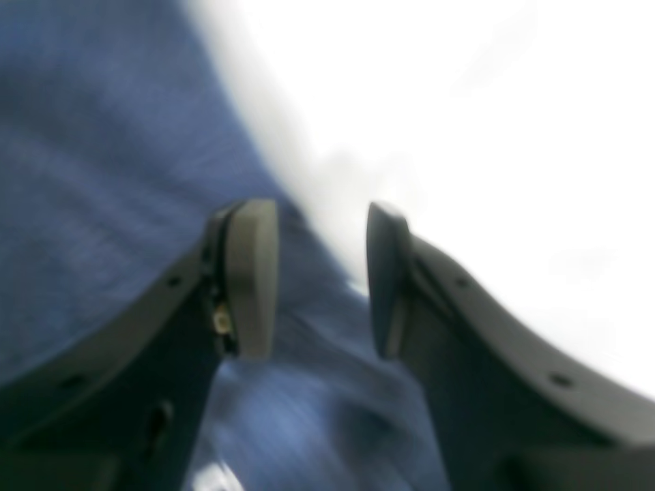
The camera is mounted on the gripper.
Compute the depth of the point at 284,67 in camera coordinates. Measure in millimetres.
195 mm.

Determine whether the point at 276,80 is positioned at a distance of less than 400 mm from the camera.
Yep.

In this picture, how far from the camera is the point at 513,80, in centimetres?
19.1 cm.

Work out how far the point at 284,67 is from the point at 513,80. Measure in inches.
4.6 in.

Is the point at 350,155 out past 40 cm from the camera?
Nope.

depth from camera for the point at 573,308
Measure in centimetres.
18.8 cm.

